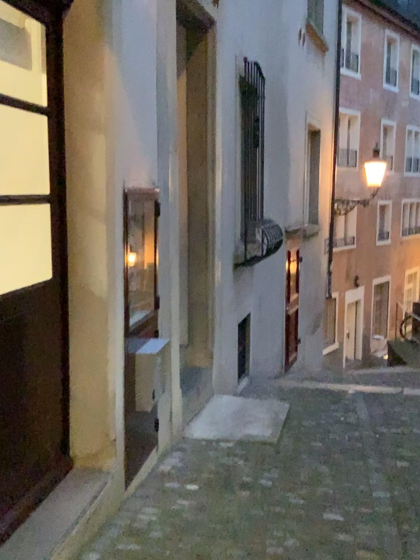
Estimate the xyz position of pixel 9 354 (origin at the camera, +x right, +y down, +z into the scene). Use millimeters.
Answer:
(-739, 276, 2536)

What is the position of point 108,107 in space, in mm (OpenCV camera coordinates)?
(-439, -748, 2970)

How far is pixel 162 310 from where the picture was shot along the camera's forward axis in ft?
12.7

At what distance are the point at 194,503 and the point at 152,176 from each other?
172 centimetres

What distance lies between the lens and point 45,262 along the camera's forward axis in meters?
3.17

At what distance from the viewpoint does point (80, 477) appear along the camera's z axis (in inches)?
121

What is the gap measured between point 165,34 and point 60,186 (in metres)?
1.43

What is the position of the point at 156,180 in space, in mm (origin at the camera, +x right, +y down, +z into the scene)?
(-297, -550, 3757)

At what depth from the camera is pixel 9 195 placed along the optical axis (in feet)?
10.4

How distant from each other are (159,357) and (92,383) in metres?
0.78

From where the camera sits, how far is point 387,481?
3725 mm

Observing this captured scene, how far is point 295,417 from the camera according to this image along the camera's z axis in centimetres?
490

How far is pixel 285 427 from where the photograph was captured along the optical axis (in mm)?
4671

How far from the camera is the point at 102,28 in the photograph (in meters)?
2.90

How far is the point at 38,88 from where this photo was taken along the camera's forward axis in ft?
10.4
